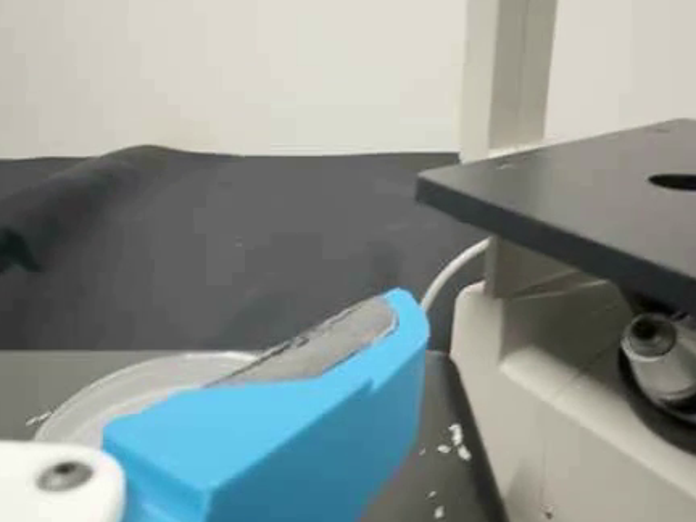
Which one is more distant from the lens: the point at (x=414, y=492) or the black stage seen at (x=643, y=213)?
The black stage seen at (x=643, y=213).
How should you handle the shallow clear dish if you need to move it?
Grip it gently and keep it level.
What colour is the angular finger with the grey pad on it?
It is bright blue.
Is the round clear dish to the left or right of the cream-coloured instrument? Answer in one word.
Left
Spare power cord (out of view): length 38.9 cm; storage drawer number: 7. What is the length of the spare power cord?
38.9 cm
